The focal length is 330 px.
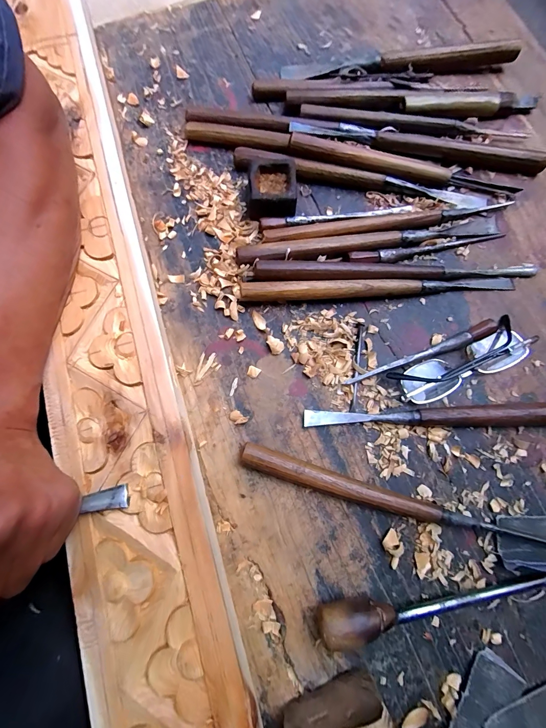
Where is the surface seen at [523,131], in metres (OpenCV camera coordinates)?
(0.265, -0.245, 0.348)

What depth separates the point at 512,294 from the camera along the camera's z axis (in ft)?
1.001

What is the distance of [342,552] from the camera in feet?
0.831

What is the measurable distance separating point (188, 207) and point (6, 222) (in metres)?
0.155

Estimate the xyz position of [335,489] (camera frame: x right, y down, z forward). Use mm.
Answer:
(47, 95, 249)

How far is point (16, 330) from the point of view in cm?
22.7

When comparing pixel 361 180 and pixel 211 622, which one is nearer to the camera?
pixel 211 622

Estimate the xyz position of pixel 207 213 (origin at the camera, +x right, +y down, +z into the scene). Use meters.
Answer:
(-0.065, -0.148, 0.325)

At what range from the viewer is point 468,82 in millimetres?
359

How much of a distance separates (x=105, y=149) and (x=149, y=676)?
420mm

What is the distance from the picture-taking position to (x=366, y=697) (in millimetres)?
207

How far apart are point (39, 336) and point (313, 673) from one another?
0.312m

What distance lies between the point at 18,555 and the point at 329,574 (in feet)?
0.663

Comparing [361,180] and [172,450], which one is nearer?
[172,450]

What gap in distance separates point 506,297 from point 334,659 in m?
0.330

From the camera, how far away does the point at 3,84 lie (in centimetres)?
20.7

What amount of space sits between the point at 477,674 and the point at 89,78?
0.615 meters

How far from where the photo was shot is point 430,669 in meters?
0.237

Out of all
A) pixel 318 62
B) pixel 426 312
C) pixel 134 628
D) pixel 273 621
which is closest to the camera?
pixel 134 628

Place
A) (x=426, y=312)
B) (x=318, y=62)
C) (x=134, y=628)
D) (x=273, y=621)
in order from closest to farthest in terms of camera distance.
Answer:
(x=134, y=628) → (x=273, y=621) → (x=426, y=312) → (x=318, y=62)

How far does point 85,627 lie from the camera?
0.218m

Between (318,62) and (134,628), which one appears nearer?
(134,628)

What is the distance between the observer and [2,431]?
215 millimetres
